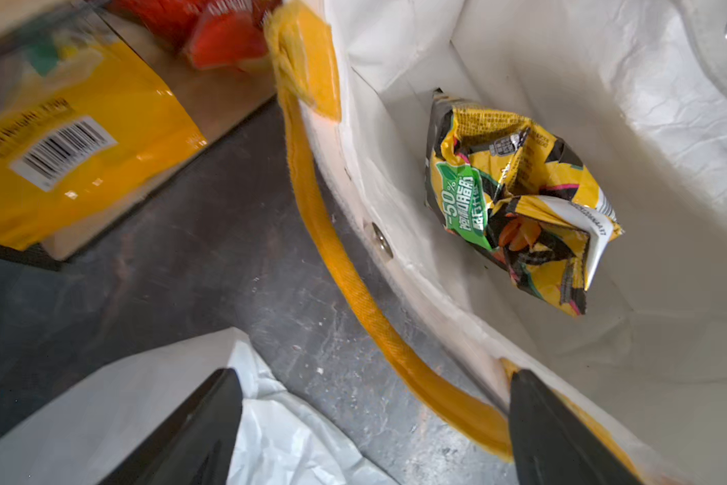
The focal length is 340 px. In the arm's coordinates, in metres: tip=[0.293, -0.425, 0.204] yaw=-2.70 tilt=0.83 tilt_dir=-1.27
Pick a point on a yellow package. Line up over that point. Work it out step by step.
Yellow package: at (25, 148)
Spot straight below the gripper: (331, 351)
Offset right in the image ≈ -0.173 m
Offset up in the image ≈ 0.103 m
Image right, in the arm's axes = (cos(yaw), sin(yaw)) = (cos(-2.70), sin(-2.70)) = (-0.904, -0.427)
Image up, in the arm's axes = (-sin(yaw), cos(yaw)) = (0.427, -0.904)
Move = offset right × image right + offset up × image up = -0.173 × (-0.904, -0.427) + 0.103 × (0.427, -0.904) = (0.200, -0.019) m
Target = tip + move = (0.293, -0.425) + (0.200, -0.019) = (0.493, -0.444) m
Distance to move = √(0.200² + (-0.019)²) = 0.201 m
Already lined up (within 0.02 m)? 0.201 ≥ 0.02, so no
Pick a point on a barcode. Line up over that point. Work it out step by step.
Barcode: at (70, 146)
Spot straight below the gripper: (331, 351)
Offset right in the image ≈ -0.160 m
Offset up in the image ≈ 0.110 m
Image right, in the arm's axes = (cos(yaw), sin(yaw)) = (cos(-2.70), sin(-2.70)) = (-0.904, -0.427)
Image up, in the arm's axes = (-sin(yaw), cos(yaw)) = (0.427, -0.904)
Move = offset right × image right + offset up × image up = -0.160 × (-0.904, -0.427) + 0.110 × (0.427, -0.904) = (0.192, -0.031) m
Target = tip + move = (0.293, -0.425) + (0.192, -0.031) = (0.485, -0.456) m
Distance to move = √(0.192² + (-0.031)²) = 0.194 m
Already lined up (within 0.02 m)? 0.194 ≥ 0.02, so no
